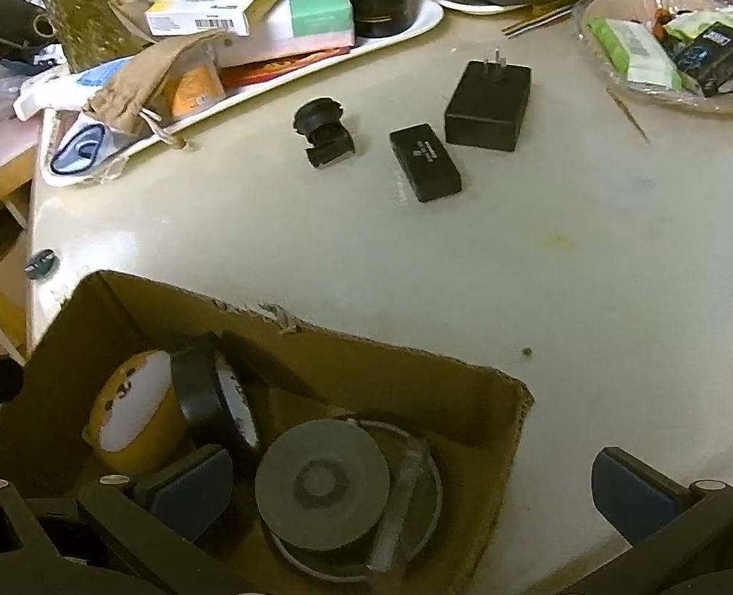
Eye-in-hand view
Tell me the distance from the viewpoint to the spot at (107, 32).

52 cm.

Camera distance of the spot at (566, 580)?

22 cm.

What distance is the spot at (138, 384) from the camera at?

26 cm.

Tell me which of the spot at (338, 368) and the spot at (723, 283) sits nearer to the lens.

The spot at (338, 368).

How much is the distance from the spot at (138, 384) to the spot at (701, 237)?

35 cm.

